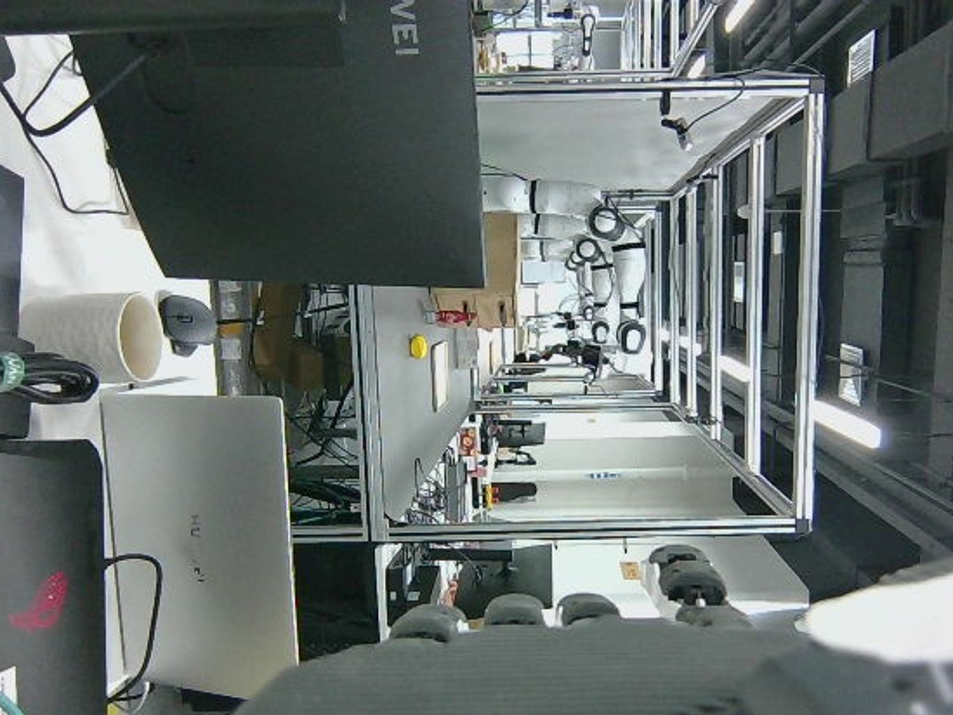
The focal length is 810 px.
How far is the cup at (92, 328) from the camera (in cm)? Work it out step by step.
True size ≈ 6.2 cm
Endpoints: (92, 294), (92, 365)
Size in the image = 365 - 294 = 71 px
Distance from the camera = focal length × true size / size in the image = 810 × 6.2 / 71 = 70.7 cm
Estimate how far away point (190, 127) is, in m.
0.684
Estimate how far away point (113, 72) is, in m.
0.647
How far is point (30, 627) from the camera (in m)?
0.682
